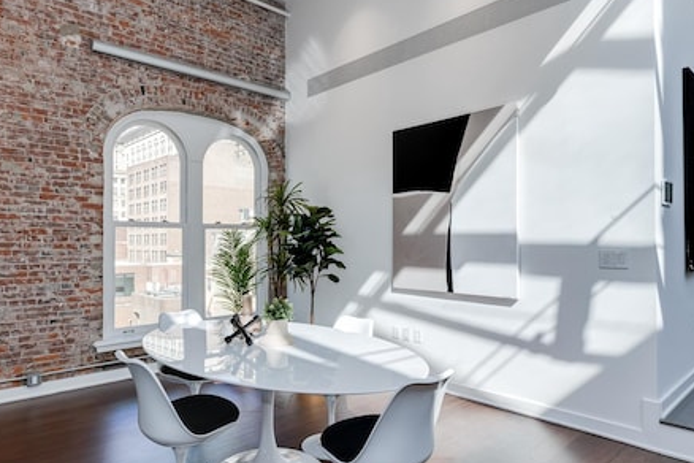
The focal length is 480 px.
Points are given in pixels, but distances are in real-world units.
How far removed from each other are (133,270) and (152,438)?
9.96 ft

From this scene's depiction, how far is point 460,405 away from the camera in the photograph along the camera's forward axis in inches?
161

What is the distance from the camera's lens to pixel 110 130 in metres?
4.68

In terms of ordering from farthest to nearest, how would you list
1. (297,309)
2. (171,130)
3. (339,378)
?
(297,309)
(171,130)
(339,378)

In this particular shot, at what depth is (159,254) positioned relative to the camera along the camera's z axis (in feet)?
16.8

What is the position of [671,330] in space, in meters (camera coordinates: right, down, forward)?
(2.29, 0.71, 3.57)

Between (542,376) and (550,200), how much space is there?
1.35 meters

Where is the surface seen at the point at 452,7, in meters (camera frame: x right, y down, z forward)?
(0.94, -2.03, 4.49)

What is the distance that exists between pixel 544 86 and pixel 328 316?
327 centimetres

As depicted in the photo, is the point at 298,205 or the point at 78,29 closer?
the point at 78,29

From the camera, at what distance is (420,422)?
1.94 m

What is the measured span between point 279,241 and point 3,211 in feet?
9.19

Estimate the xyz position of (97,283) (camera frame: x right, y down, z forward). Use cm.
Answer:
(-244, 50, 456)

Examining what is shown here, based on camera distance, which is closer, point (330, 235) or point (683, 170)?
point (683, 170)

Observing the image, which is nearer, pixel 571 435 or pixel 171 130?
pixel 571 435

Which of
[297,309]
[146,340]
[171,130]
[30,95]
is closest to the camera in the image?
[146,340]

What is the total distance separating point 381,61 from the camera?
5.10m

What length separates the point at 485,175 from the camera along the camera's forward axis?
4146 mm

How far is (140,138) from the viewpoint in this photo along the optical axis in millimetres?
5022

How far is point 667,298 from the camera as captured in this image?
351cm

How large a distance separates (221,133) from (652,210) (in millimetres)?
4287

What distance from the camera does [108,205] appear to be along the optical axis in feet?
15.3

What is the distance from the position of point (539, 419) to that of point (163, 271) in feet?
12.6
